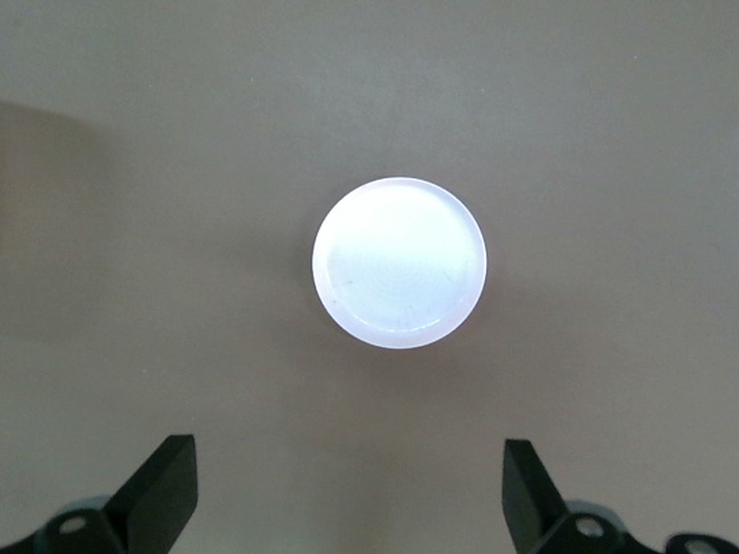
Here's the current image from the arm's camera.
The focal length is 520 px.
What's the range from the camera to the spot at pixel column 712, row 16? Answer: About 0.505 meters.
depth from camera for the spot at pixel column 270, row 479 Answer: About 0.639 meters.
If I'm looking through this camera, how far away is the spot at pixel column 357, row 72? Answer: About 0.537 meters.
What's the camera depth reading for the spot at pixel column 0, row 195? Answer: About 0.587 meters.
